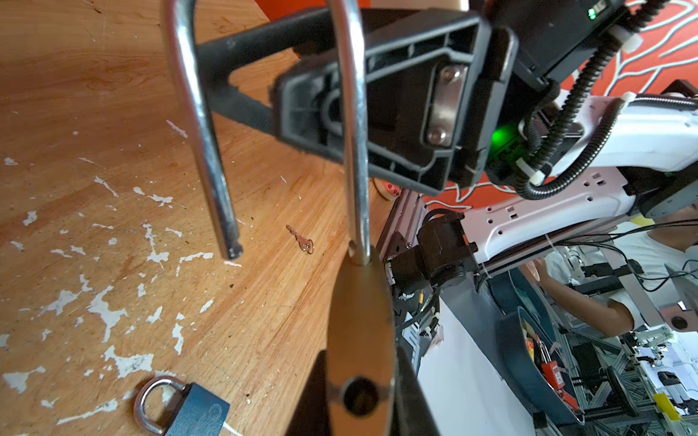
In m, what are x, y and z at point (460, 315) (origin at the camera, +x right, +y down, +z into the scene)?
(0.234, 0.187, 0.634)

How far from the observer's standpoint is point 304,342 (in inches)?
13.45

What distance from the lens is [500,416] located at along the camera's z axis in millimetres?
568

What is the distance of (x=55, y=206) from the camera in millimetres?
236

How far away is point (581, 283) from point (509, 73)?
140.9cm

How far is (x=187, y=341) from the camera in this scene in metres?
0.263

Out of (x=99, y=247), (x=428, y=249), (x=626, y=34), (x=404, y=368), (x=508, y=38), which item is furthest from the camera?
(x=428, y=249)

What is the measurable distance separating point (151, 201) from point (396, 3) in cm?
27.2

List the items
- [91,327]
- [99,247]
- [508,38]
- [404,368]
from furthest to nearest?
[99,247] → [91,327] → [508,38] → [404,368]

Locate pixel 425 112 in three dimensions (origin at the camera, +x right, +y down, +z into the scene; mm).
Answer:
(30, -39, 112)

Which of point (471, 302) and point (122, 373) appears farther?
point (471, 302)

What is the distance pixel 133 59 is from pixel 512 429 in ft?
2.643

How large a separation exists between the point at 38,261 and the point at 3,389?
2.86 inches

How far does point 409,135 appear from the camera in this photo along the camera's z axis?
0.119m

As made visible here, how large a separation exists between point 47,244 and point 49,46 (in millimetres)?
189

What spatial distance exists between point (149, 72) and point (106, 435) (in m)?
0.329

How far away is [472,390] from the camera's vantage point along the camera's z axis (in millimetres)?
538

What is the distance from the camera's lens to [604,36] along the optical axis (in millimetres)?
153

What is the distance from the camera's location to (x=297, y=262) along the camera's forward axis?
382 millimetres

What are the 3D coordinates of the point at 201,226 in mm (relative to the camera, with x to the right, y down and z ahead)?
(-150, 7, 313)

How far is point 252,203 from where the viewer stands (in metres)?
0.373

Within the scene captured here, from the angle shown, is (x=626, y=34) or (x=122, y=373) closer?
(x=626, y=34)

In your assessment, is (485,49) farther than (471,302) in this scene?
No
